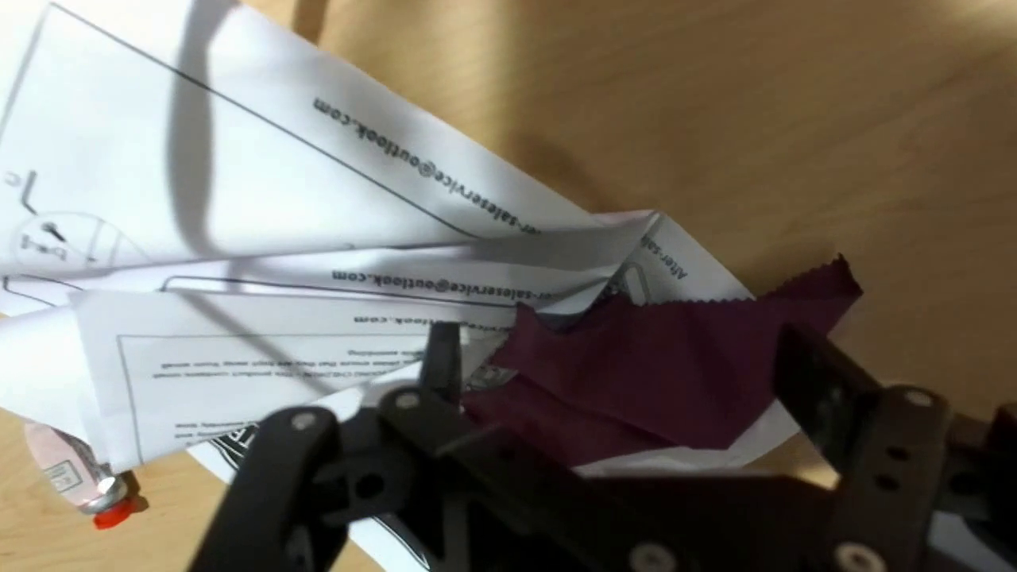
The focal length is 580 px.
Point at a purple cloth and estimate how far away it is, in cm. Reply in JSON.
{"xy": [659, 381], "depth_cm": 22.0}
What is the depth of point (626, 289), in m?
0.22
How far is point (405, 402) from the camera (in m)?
0.11
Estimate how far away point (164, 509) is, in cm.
28.9
